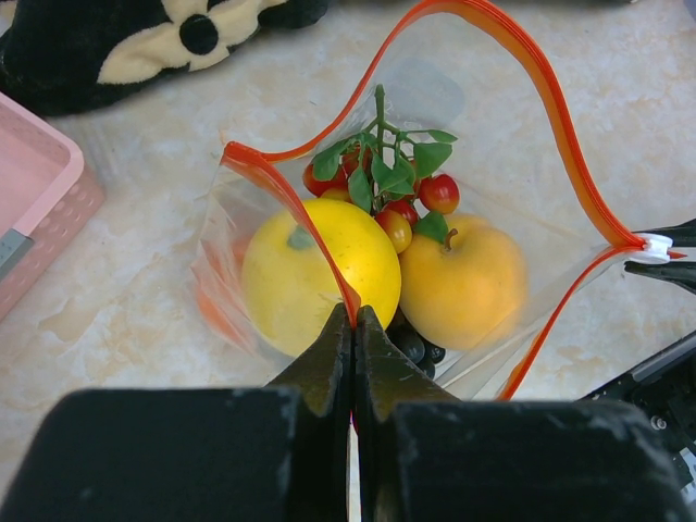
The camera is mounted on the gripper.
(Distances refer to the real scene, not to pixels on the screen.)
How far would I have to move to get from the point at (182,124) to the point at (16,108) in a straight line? 12.4 cm
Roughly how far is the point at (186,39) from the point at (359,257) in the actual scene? 26.5 cm
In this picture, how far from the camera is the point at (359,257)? 18.7 cm
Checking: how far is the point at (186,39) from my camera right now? 33.4 cm
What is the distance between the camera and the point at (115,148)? 35.7 cm
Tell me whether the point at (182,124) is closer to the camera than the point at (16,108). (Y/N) N
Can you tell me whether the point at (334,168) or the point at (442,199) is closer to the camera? the point at (334,168)
